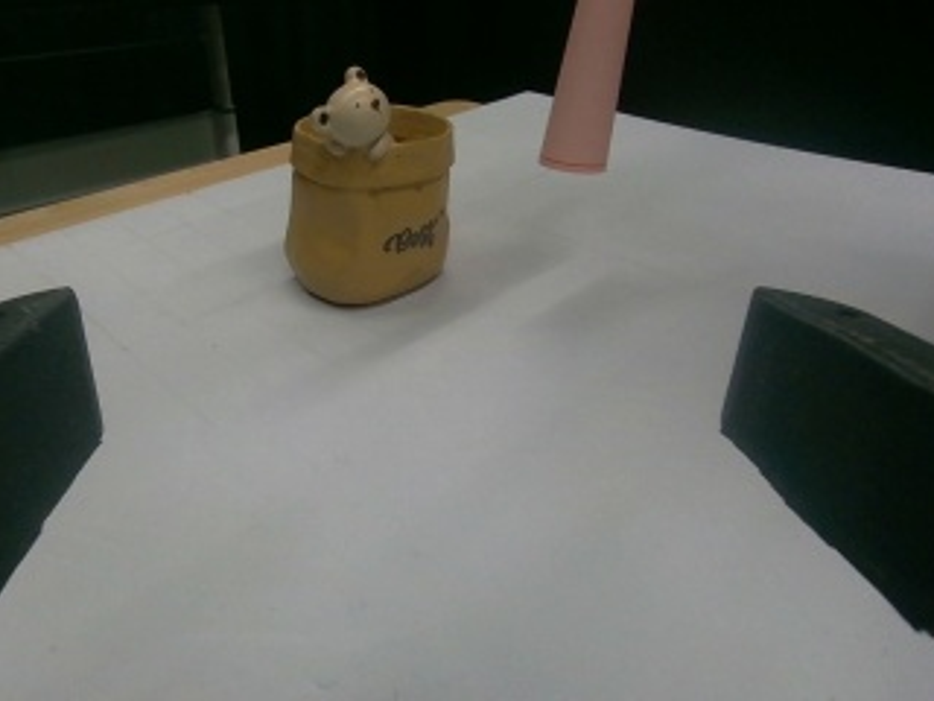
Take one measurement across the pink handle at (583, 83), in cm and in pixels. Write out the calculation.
Physical size ≈ 2.4 cm
Edge pixels: (559, 79), (617, 89)
Size in pixels = √((617 - 559)² + (89 - 79)²) = 59 px
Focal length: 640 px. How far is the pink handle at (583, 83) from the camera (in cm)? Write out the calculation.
Depth = focal length × physical size / size in pixels = 640 × 2.4 / 59 = 26.0 cm
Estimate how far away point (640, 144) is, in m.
0.526
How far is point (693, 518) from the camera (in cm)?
20.4
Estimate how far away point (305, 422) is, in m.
0.242
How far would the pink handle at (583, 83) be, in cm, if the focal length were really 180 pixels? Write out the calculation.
Depth = focal length × physical size / size in pixels = 180 × 2.4 / 59 = 7.3 cm
